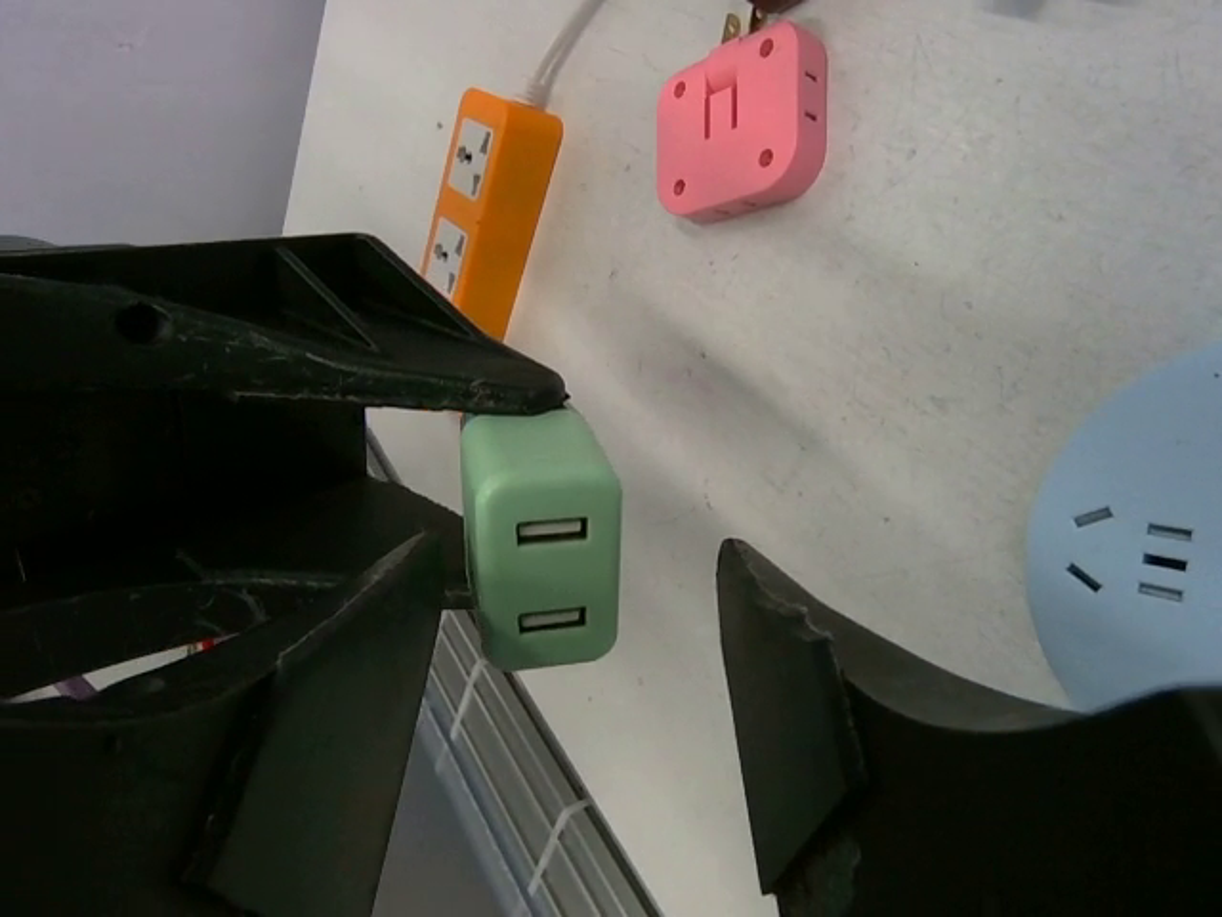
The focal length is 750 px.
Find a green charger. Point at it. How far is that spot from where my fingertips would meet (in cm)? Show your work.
Where the fingertips would meet: pixel (579, 552), depth ≈ 14.9 cm
Green charger: pixel (541, 566), depth ≈ 13.0 cm
Forward = object depth - fingertip depth = 13.0 - 14.9 = -1.9 cm
Right of the fingertips ≈ -0.6 cm
Down from the fingertips ≈ 0.0 cm
Distance = √(forward² + right² + down²) = √((-1.9)² + (-0.6)² + 0.0²) = 2.0 cm
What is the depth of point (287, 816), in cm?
7.6
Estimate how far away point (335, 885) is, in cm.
9.0
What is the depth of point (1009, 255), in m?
0.203
